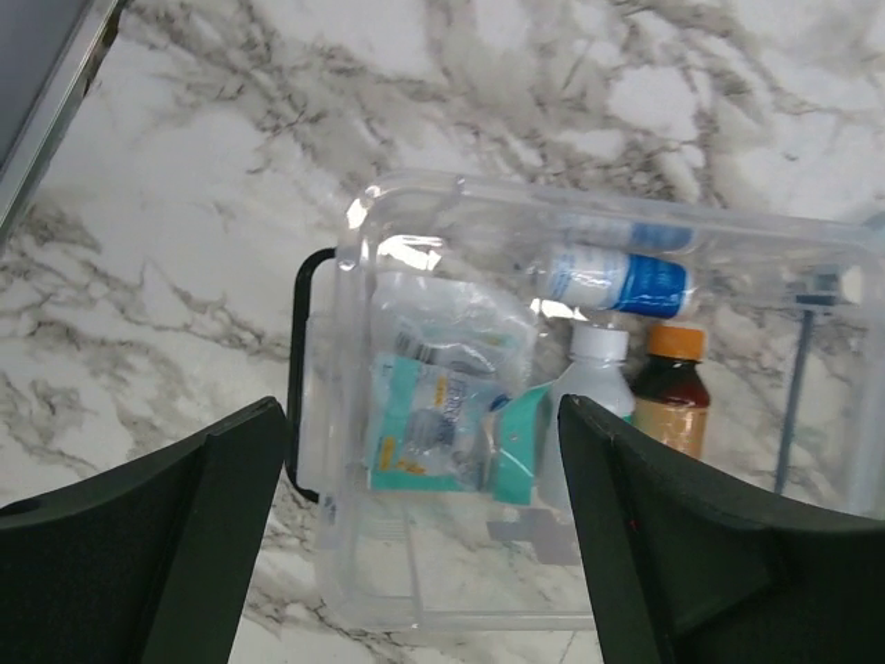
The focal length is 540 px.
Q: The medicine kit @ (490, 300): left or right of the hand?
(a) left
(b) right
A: (b) right
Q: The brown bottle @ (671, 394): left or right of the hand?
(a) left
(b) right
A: (b) right
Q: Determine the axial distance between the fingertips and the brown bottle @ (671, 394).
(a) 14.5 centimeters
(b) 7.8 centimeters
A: (b) 7.8 centimeters
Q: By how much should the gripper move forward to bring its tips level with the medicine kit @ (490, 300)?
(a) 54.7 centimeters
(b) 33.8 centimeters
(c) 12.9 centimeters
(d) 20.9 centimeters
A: (c) 12.9 centimeters
